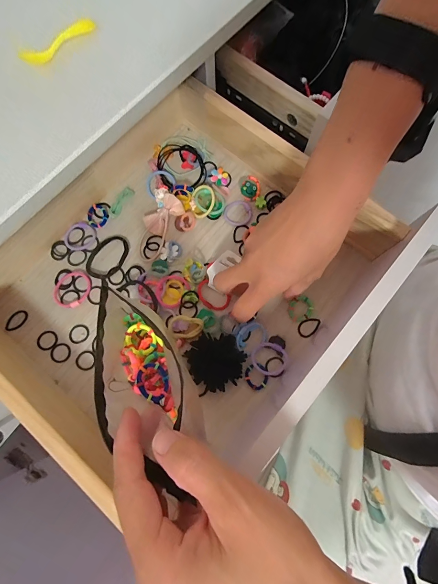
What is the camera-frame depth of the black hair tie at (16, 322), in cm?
32.0
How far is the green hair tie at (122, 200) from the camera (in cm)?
35.0
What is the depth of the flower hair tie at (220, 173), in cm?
35.8
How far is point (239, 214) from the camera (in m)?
0.344
